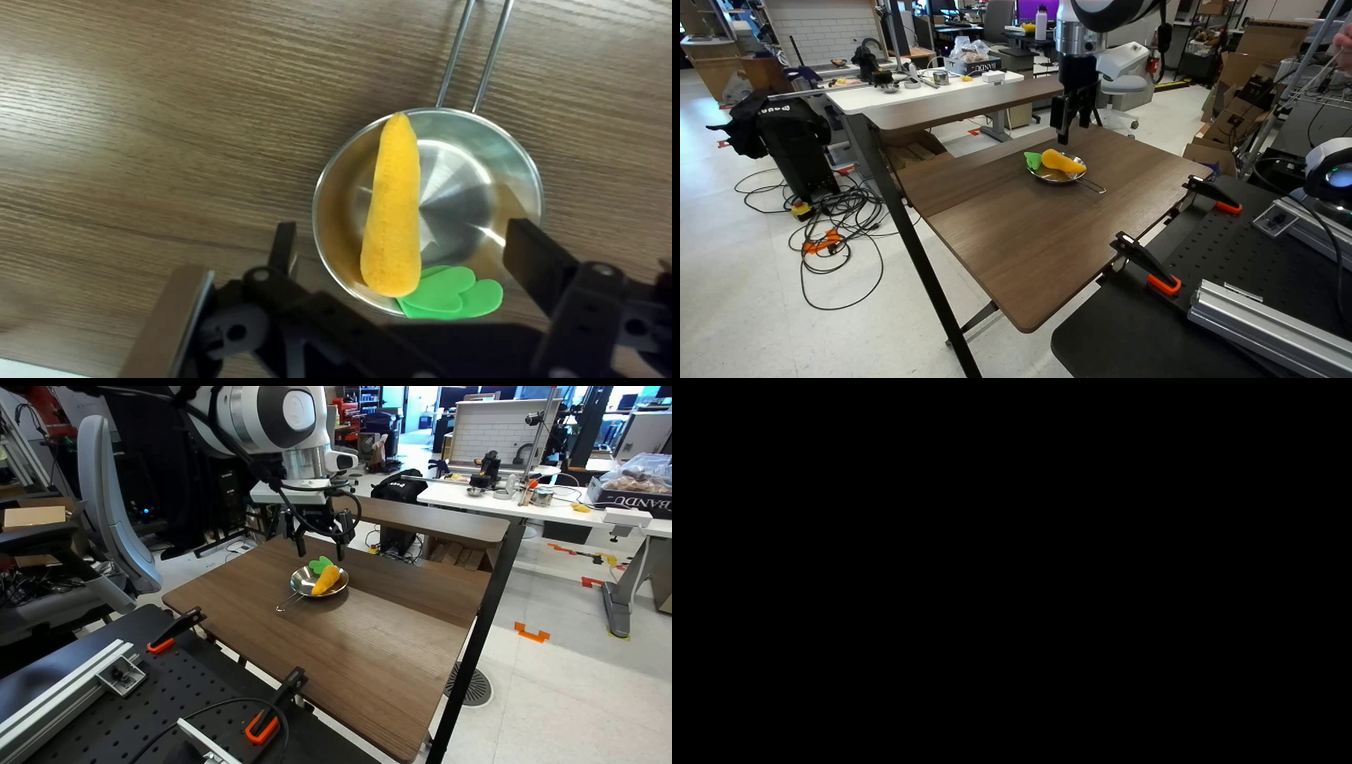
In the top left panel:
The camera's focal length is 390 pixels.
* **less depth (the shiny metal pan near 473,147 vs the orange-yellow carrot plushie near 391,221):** The orange-yellow carrot plushie.
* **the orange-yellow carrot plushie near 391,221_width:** 2.5 cm.
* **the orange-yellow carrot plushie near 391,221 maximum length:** 9.5 cm.
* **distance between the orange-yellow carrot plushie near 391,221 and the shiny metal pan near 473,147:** 8.2 cm.
